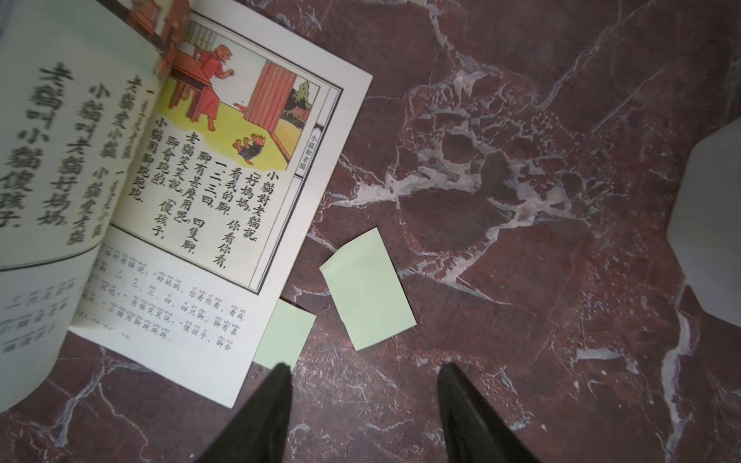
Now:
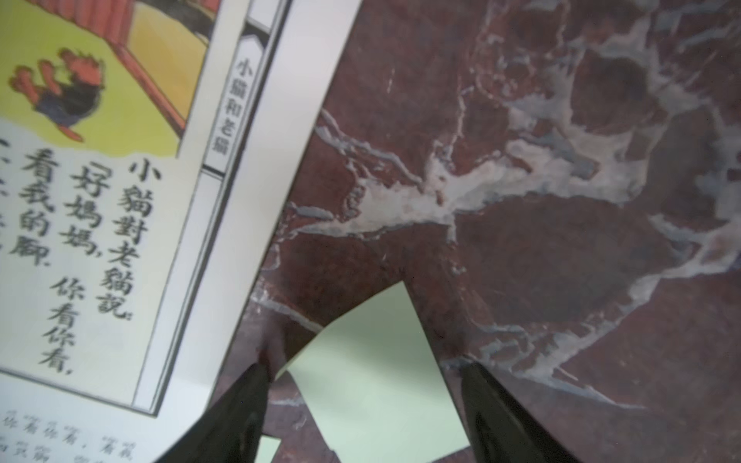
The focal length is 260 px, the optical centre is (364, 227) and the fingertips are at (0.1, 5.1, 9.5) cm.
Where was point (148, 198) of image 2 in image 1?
[272, 187]
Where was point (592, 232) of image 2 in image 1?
[462, 205]
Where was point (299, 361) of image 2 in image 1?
[327, 268]
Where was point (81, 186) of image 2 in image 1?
[248, 182]
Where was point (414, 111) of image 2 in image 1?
[379, 155]
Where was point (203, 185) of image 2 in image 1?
[294, 181]
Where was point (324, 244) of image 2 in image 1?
[342, 210]
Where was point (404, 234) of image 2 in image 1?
[377, 205]
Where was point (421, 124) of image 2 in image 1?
[382, 160]
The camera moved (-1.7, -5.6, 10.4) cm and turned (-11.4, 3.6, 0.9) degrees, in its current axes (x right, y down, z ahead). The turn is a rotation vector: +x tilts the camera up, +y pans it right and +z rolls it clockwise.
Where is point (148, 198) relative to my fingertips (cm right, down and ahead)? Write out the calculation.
Match in image 1: (272, 187)
Lens distortion: small
Without the rotation = (272, 187) rotated by (11.4, -3.6, -0.9) degrees = (247, 132)
Parallax in x = 247 - 148 = 99 px
Pixels from centre = 247 - 364 = -117 px
Depth = (focal length * move right - pixels from centre * move ahead) / parallax = (260 * (-1.7) - (-117) * 10.4) / 99 = (-442 - (-1216.8)) / 99 = 774.8 / 99 = 7.8 cm
Right of the camera = (x - centre x) * depth / focal length = (148 - 364) * 7.8 / 260 = -6.5 cm
Down from the camera = (y - centre y) * depth / focal length = (198 - 227) * 7.8 / 260 = -0.9 cm
From the fingertips = (right, down, depth) - fingertips = (-6.5, -0.9, 7.8) - (0.1, 5.1, 9.5) = (-6.6, -6.0, -1.7) cm
Would closing now pinch that exact spot? no
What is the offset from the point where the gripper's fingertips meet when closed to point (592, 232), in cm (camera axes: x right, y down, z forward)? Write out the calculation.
Match in image 1: (462, 205)
Lens distortion: small
Without the rotation = (462, 205) rotated by (11.4, -3.6, -0.9) degrees = (446, 151)
Parallax in x = 446 - 592 = -146 px
Pixels from centre = 446 - 364 = 82 px
Depth = (focal length * move right - pixels from centre * move ahead) / parallax = (260 * (-1.7) - 82 * 10.4) / (-146) = (-442 - 852.8) / (-146) = -1294.8 / (-146) = 8.9 cm
Right of the camera = (x - centre x) * depth / focal length = (592 - 364) * 8.9 / 260 = 7.8 cm
Down from the camera = (y - centre y) * depth / focal length = (232 - 227) * 8.9 / 260 = 0.2 cm
From the fingertips = (right, down, depth) - fingertips = (7.8, 0.2, 8.9) - (0.1, 5.1, 9.5) = (7.7, -4.9, -0.6) cm
Would closing now pinch that exact spot? no
